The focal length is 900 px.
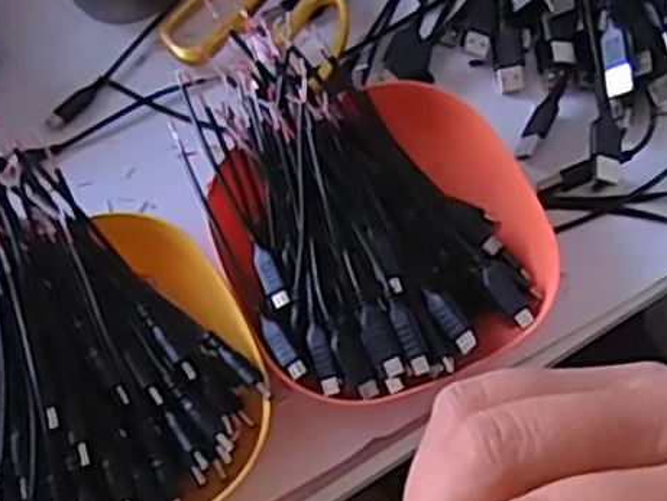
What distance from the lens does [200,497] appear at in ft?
1.172

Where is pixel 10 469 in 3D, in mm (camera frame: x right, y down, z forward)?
(-120, 82, 340)

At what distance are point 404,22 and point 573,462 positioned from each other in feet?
1.107

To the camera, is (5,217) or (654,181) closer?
(5,217)

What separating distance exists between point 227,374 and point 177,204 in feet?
0.349

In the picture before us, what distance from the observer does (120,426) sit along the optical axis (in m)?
0.355

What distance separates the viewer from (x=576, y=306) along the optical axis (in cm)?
40.3

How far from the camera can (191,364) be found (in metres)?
0.362

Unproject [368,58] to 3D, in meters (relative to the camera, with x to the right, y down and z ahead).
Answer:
(0.018, -0.098, 0.459)

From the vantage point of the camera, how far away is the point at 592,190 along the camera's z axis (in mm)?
431

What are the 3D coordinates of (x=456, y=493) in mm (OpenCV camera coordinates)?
(24, 47, 173)

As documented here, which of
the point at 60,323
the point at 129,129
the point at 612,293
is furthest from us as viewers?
the point at 129,129

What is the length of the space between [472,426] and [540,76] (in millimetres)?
317

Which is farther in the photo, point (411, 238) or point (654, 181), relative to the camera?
point (654, 181)

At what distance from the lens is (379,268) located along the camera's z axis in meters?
0.372

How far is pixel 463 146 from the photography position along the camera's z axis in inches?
16.30

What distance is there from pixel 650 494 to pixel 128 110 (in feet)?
1.164

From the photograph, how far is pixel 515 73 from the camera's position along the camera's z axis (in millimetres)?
450

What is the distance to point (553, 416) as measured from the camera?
17.5cm

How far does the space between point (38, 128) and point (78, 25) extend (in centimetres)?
6.7

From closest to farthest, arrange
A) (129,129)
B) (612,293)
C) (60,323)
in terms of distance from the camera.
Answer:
(60,323) < (612,293) < (129,129)

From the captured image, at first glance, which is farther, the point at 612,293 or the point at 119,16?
the point at 119,16

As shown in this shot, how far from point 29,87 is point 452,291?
0.243 meters
